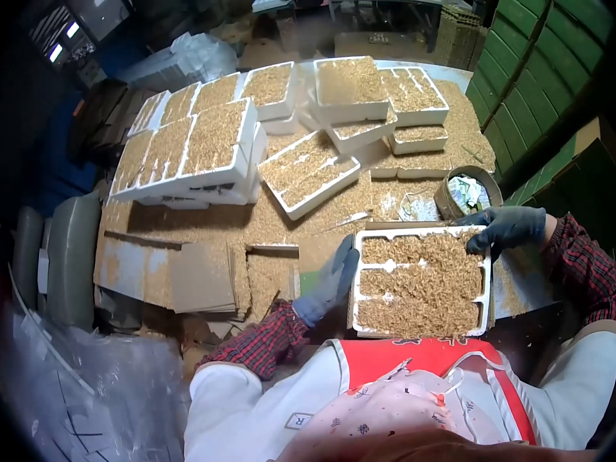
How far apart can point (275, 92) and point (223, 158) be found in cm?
31.0

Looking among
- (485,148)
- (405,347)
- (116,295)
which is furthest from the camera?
(116,295)

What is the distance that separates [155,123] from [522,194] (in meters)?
1.354

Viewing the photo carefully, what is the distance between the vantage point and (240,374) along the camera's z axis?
11.77 inches

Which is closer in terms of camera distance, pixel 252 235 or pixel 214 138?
pixel 214 138

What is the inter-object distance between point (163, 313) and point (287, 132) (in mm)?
1427

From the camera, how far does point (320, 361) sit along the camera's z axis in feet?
0.966

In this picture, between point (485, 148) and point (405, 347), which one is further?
point (485, 148)

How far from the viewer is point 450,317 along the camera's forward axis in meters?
0.306

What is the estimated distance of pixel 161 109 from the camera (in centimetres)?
79.0

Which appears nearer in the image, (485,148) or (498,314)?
(498,314)

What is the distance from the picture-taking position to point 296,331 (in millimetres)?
342

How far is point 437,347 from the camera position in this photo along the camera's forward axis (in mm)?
268

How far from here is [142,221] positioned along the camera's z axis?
0.832 metres

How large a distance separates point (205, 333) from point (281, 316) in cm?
136.2

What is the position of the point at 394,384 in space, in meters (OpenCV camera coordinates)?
(0.069, 0.127, 0.154)

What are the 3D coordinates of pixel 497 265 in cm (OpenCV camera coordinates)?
(64.3, 12.6, 61.0)

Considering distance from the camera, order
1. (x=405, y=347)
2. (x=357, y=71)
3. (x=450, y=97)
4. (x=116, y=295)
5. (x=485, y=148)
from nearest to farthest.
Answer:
(x=405, y=347)
(x=357, y=71)
(x=485, y=148)
(x=450, y=97)
(x=116, y=295)

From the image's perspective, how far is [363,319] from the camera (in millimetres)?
390

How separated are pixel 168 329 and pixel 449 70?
8.083ft

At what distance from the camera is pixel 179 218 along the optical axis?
778 millimetres

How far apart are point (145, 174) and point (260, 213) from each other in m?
0.395

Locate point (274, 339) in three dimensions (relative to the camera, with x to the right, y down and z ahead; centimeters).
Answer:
(-5.4, 17.2, 34.5)
